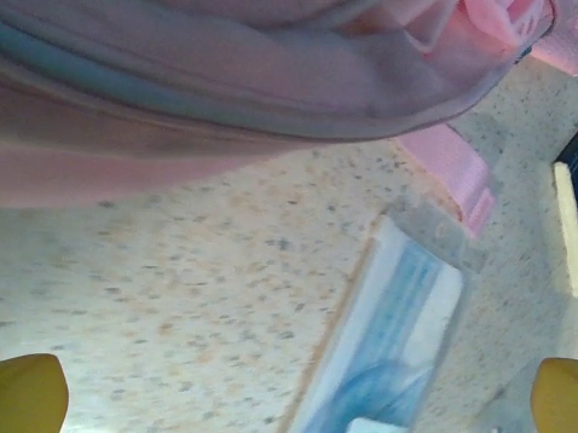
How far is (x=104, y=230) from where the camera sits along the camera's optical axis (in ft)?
0.449

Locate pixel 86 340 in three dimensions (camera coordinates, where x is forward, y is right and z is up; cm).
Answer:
(14.1, -6.0, -3.7)

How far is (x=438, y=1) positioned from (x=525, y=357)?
28.1cm

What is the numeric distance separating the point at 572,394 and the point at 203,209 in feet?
0.368

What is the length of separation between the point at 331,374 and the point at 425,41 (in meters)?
0.140

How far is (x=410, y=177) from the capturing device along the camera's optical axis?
21.6 cm

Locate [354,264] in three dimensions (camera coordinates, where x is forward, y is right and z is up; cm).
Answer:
(20.4, 2.9, -2.1)

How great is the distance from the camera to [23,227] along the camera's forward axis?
12.4 centimetres

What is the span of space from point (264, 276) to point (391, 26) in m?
0.096

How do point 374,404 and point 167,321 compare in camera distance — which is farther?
point 374,404

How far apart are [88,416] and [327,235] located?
0.105m

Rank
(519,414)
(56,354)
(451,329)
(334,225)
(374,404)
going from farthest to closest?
(519,414) → (451,329) → (374,404) → (334,225) → (56,354)

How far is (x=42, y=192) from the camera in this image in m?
0.124

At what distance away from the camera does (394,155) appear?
20.6cm

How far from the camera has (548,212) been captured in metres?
0.310

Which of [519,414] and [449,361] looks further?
[519,414]

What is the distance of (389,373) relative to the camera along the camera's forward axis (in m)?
0.228

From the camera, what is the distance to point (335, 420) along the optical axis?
20.8cm

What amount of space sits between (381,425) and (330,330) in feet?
0.201

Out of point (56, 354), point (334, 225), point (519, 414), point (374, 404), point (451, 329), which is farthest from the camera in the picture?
point (519, 414)

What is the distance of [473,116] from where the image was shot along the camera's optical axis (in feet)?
0.774

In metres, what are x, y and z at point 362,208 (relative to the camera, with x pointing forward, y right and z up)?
(0.200, 0.031, 0.003)

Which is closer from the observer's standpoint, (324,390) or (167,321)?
(167,321)
